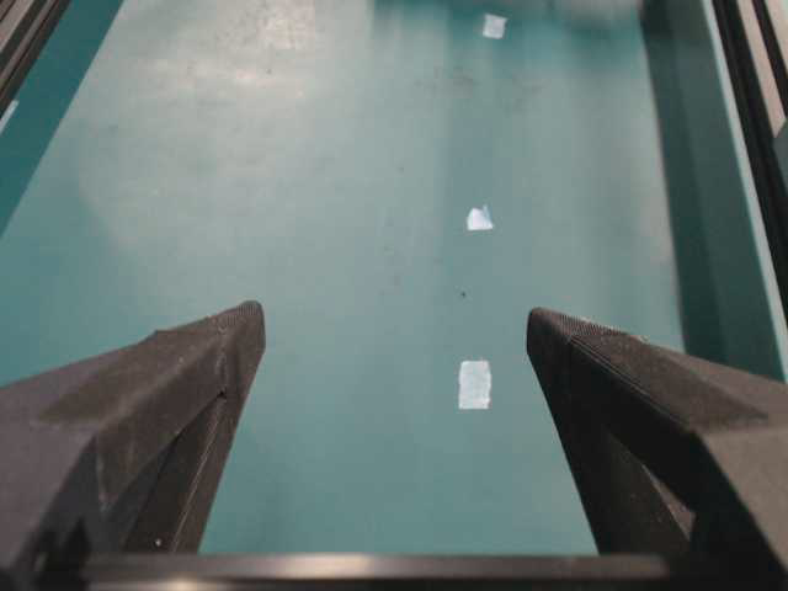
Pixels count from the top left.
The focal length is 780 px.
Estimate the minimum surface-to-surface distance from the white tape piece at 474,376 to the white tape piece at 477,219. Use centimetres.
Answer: 5.8
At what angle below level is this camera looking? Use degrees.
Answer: 54
